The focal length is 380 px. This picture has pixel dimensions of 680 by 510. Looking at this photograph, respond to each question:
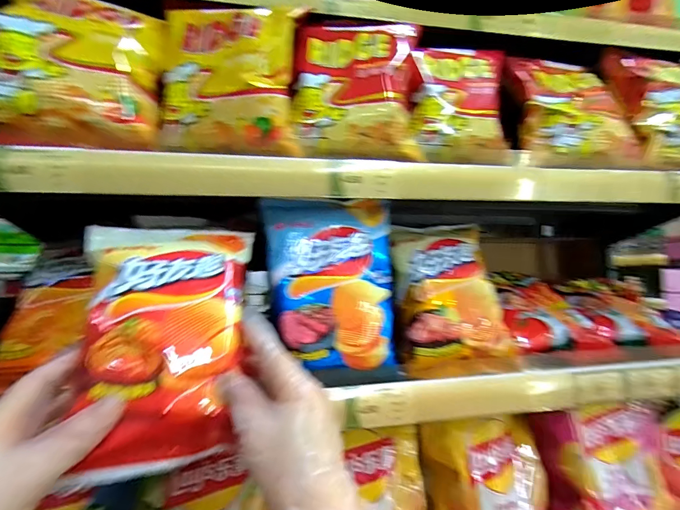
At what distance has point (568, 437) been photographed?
42.8 centimetres

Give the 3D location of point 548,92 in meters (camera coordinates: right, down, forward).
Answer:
(0.255, -0.198, 0.465)

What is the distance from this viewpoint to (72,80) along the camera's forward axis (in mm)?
328

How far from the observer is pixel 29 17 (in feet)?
1.111

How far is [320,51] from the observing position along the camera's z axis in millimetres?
417

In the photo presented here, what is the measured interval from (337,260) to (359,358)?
0.326 feet

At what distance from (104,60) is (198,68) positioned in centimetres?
8.1

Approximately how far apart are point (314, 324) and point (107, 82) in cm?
29.0

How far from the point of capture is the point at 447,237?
0.465 metres

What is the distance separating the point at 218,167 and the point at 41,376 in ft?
0.665

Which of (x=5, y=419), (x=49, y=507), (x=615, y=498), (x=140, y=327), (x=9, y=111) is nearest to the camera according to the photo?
(x=5, y=419)

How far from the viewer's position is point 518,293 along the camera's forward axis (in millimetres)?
527

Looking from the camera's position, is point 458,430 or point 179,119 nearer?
point 179,119

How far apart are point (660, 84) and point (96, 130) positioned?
64.3 centimetres

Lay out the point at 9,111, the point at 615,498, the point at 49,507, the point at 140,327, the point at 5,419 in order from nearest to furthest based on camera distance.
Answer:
the point at 5,419
the point at 140,327
the point at 9,111
the point at 49,507
the point at 615,498

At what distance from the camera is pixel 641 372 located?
420 mm

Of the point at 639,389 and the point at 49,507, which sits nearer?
the point at 49,507

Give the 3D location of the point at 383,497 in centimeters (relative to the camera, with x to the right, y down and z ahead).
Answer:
(4.4, 25.0, 39.1)

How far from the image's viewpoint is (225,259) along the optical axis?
350 mm

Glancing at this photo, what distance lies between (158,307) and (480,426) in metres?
0.355

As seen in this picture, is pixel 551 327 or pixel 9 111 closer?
pixel 9 111

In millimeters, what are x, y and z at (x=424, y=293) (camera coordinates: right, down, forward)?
(93, 42, 420)

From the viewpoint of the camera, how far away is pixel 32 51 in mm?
330
